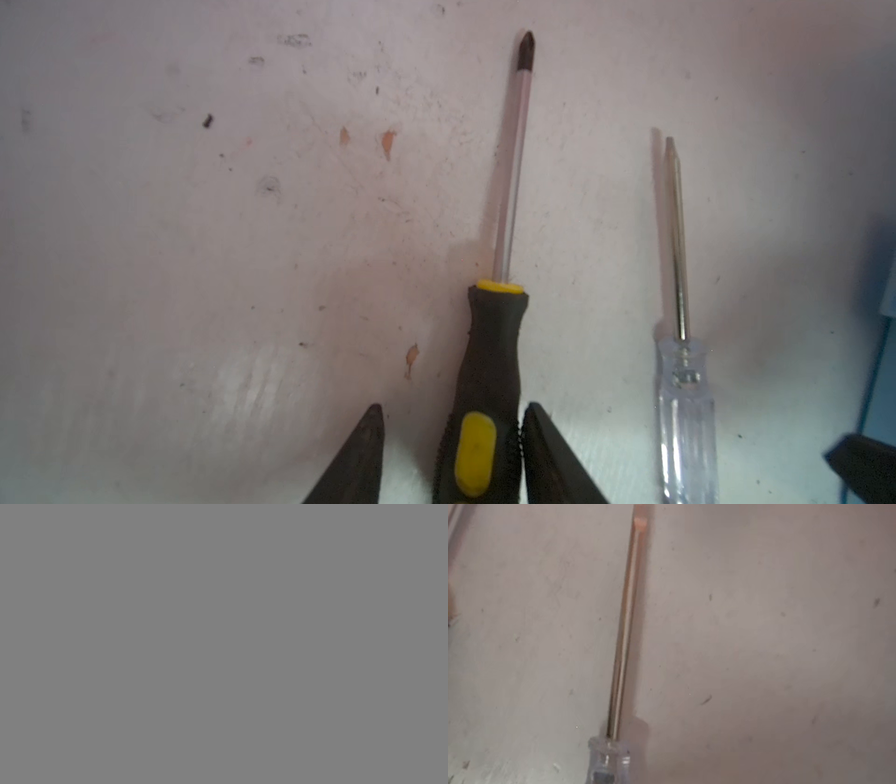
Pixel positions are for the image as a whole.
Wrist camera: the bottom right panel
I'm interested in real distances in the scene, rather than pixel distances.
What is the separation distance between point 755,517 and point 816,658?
47 mm

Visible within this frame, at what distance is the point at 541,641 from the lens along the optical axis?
5.06 inches

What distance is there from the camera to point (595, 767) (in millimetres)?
124

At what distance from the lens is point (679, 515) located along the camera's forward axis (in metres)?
0.133

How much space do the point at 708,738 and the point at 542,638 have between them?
6.5 cm

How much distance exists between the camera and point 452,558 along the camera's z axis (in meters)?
0.131

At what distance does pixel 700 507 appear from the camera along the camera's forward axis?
13.4 centimetres

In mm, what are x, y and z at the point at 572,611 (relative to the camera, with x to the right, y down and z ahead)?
(-35, -10, 130)

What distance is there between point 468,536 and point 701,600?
0.279ft

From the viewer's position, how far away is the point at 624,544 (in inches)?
5.20

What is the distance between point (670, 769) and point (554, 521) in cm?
8.9

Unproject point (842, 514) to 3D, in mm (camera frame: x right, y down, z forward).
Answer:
(51, -36, 134)

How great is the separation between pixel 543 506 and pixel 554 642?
0.044 metres

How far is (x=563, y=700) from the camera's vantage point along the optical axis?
12.7 centimetres

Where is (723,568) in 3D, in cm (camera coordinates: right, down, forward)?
(1.5, -2.2, 13.2)

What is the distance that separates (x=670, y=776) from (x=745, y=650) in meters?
0.046

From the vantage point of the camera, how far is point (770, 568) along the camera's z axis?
0.435ft

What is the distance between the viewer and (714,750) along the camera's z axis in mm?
127
